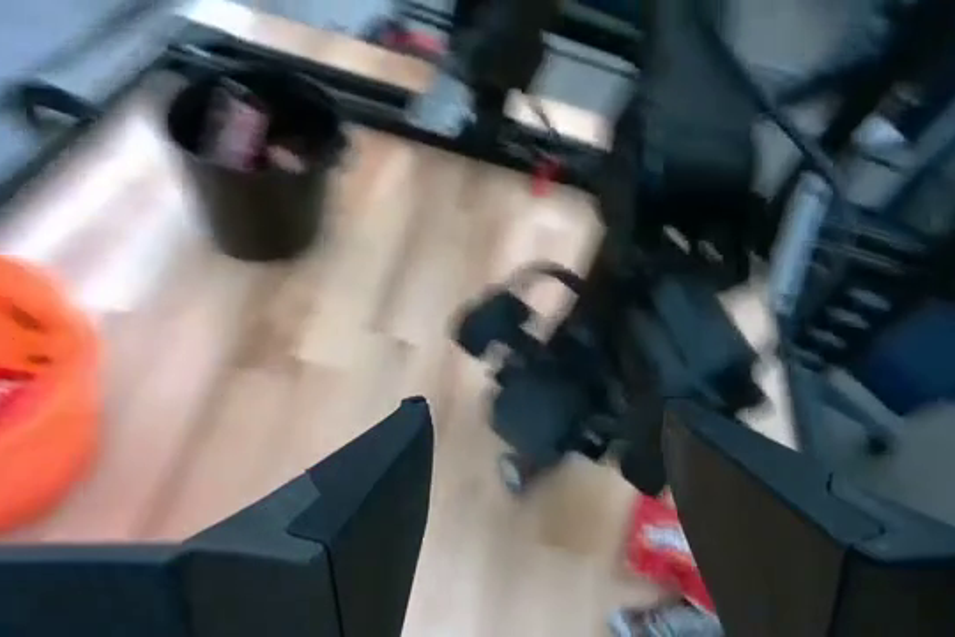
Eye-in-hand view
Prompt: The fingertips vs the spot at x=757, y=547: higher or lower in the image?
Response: Higher.

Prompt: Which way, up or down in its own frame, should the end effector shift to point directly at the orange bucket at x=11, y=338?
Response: Down.

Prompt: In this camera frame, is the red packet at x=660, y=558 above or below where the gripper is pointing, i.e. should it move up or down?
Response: Down.

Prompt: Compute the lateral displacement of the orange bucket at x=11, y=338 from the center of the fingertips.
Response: 33 cm to the left.

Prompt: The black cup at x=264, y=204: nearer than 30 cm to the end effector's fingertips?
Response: No.

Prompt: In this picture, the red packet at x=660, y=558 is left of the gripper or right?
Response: Right.

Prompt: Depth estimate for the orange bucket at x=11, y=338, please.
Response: 37 cm.

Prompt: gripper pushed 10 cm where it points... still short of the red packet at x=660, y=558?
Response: Yes.

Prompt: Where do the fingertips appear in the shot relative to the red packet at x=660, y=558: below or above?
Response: Above.

